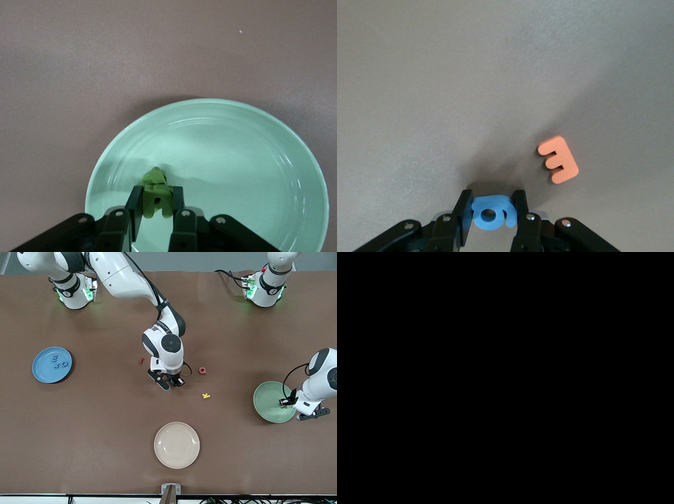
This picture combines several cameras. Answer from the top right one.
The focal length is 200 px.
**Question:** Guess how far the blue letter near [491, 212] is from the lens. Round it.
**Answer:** roughly 16 cm

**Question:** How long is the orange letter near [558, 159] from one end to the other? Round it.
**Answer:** roughly 3 cm

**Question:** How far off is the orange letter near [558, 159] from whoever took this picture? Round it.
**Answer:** roughly 15 cm

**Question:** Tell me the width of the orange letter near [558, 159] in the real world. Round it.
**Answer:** roughly 2 cm

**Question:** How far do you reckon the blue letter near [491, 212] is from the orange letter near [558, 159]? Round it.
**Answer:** roughly 7 cm

